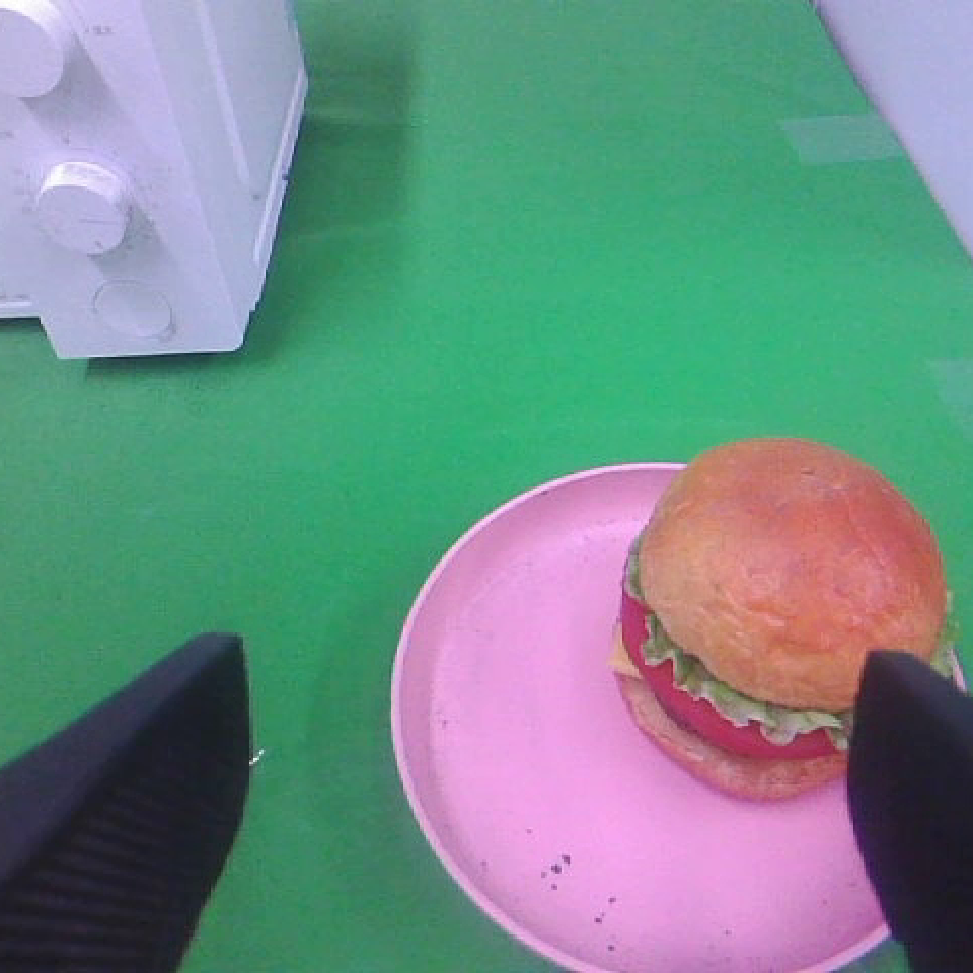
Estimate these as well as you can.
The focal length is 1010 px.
how much distance between gripper fingers and the burger @ (787, 607)
Measure in meters. Reply in plain English.
0.171 m.
